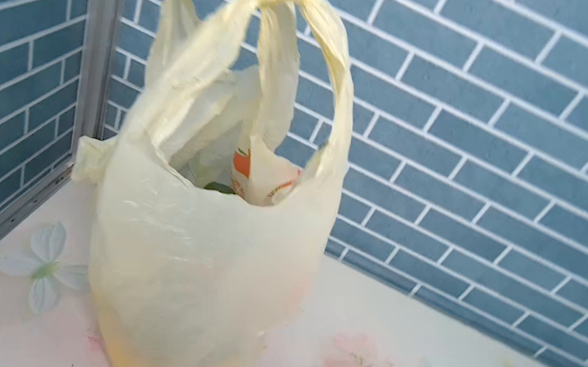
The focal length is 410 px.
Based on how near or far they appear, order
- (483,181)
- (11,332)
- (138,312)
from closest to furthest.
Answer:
(138,312) < (11,332) < (483,181)

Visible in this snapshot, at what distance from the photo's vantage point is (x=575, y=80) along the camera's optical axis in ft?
1.54

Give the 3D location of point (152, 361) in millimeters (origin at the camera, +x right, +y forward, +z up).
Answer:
(-108, 314, -124)

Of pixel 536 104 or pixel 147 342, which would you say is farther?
pixel 536 104

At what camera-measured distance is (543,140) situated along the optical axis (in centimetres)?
50.9

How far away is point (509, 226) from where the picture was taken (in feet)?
1.91

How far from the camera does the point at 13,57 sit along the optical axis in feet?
1.36

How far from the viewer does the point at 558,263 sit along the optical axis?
608mm

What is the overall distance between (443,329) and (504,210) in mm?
177

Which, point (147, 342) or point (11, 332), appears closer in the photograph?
point (147, 342)

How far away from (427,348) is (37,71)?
0.59m

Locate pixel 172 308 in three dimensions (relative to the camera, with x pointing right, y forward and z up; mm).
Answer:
(-79, 268, -75)

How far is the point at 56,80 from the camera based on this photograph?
0.51m

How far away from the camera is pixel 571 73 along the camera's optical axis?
46.7cm

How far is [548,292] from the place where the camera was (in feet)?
2.09

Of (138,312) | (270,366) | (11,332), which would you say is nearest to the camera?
(138,312)

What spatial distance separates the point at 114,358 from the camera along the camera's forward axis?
1.144ft

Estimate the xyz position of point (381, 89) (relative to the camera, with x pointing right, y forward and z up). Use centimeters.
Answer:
(10.4, 50.5, 10.8)

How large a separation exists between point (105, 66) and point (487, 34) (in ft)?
1.57

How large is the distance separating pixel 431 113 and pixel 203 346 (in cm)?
36.7

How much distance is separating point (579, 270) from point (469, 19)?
0.38m

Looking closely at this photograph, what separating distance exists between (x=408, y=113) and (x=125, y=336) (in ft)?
1.26

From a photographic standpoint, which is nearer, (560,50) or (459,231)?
(560,50)
